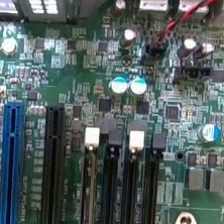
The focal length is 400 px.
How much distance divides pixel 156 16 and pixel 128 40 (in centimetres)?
1.9

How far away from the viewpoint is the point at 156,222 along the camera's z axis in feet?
0.652

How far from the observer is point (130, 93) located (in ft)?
0.653

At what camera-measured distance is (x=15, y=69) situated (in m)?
0.200

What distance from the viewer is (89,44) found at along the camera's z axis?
0.670 ft

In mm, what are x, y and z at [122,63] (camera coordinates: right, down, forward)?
(5, -24, 205)

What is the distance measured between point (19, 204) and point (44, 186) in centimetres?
1.7

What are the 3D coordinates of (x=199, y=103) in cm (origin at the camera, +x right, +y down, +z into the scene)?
(4.3, -0.4, 20.6)

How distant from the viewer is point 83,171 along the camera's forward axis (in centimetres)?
19.7

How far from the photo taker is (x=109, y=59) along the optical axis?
0.204 m

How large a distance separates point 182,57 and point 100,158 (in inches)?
2.53

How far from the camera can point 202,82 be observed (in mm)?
207

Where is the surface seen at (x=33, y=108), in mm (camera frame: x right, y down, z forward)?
(-39, -2, 198)

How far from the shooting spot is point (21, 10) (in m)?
0.189

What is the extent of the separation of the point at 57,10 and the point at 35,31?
0.072 ft

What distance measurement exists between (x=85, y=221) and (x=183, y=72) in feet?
0.284

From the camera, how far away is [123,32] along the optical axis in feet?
0.643

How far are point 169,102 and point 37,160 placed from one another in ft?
0.236
